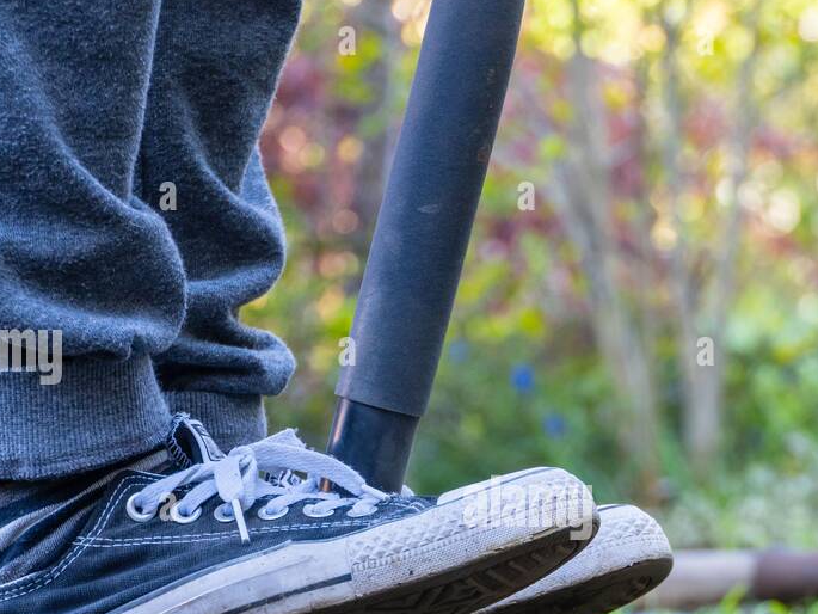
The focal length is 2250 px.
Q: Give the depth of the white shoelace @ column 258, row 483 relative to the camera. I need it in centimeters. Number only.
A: 89.1
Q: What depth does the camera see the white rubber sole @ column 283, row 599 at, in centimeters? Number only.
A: 83.5
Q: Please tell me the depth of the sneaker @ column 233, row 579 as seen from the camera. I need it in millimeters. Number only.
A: 840
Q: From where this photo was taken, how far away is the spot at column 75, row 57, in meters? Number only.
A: 0.841
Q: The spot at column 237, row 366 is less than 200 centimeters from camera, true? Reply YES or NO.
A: YES
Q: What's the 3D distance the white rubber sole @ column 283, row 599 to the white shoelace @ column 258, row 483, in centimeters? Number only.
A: 7.4
